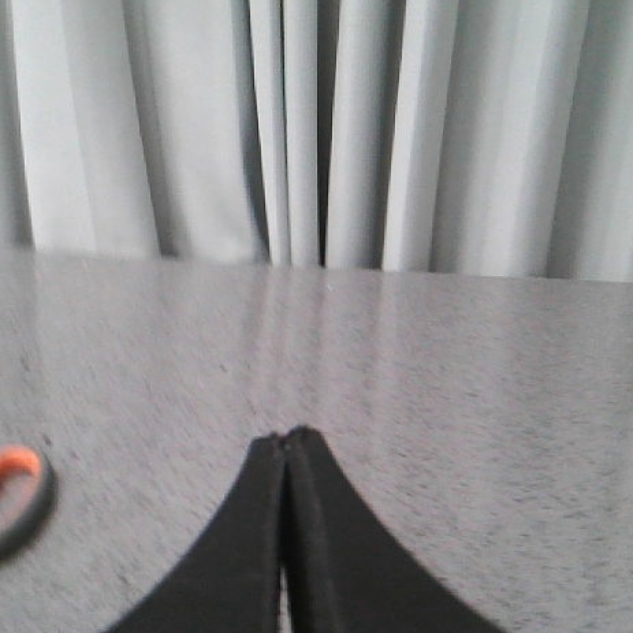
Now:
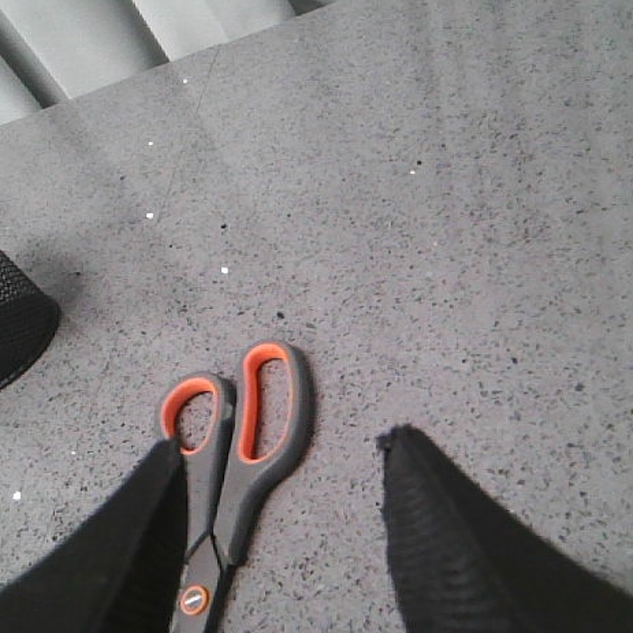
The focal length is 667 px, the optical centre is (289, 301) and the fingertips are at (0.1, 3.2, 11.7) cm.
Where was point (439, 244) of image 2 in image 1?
[220, 425]
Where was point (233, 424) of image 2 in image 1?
out of view
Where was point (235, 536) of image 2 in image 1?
out of view
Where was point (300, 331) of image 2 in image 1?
[62, 458]
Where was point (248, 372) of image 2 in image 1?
out of view
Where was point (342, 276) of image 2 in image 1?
[122, 426]
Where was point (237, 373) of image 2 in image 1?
out of view
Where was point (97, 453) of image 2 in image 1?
out of view
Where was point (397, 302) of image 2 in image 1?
[165, 456]
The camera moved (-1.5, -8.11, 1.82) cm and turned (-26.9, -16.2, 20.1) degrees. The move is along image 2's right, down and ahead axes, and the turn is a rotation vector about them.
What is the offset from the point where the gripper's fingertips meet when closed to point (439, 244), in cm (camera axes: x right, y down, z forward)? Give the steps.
Same point in image 1: (220, 425)
Lens distortion: small
Corrected for the turn = (220, 425) rotated by (26.9, 16.2, -20.1) degrees = (402, 91)
Shift in y = 91 - 244 = -153 px
Pixels from centre = 91 - 301 = -210 px
Depth = (focal length * move down - pixels from centre * move ahead) / shift = (667 * (-8.11) - (-210) * 1.82) / (-153) = (-5409.37 - (-382.2)) / (-153) = -5027.17 / (-153) = 32.9 cm
Right of the camera = (x - centre x) * depth / focal length = (439 - 289) * 32.9 / 667 = 7.4 cm
Down from the camera = (y - centre y) * depth / focal length = (244 - 301) * 32.9 / 667 = -2.8 cm
From the fingertips = (right, down, depth) - fingertips = (7.4, -2.8, 32.9) - (0.1, 3.2, 11.7) = (7.3, -6.0, 21.2) cm
If I closed now, would that point be between the fingertips? no
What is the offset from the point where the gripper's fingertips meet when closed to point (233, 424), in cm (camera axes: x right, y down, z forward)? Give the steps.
Same point in image 1: out of view, so can't triangulate
Estimated depth ~ 30.0 cm
Right of the camera = (x - centre x) * depth / focal length = (233 - 289) * 30.0 / 667 = -2.5 cm
Down from the camera = (y - centre y) * depth / focal length = (424 - 301) * 30.0 / 667 = 5.5 cm
From the fingertips = (right, down, depth) - fingertips = (-2.5, 5.5, 30.0) - (0.1, 3.2, 11.7) = (-2.6, 2.3, 18.3) cm
If I closed now, would that point be between the fingertips? no
